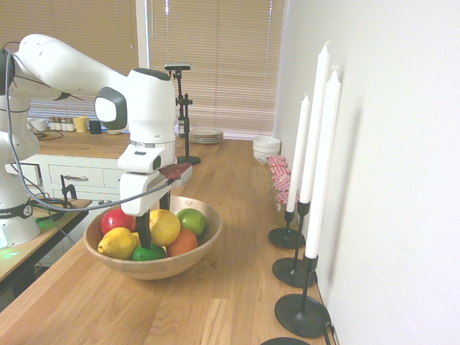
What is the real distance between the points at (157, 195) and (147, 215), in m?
0.045
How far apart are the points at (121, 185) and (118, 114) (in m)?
0.135
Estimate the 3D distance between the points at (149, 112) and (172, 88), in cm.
6.5
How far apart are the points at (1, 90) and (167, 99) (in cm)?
49.1
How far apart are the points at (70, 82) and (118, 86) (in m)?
0.201
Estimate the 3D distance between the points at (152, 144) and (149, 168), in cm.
5.5
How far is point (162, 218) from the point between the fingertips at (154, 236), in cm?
4.6
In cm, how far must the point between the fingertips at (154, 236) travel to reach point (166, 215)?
5.3
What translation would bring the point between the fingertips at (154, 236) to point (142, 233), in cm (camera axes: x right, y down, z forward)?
-0.8, -1.8, -6.0
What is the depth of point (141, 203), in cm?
49.6
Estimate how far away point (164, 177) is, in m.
0.593
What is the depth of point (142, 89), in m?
0.491
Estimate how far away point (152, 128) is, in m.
0.512
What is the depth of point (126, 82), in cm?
51.4
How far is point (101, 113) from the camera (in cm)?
54.4
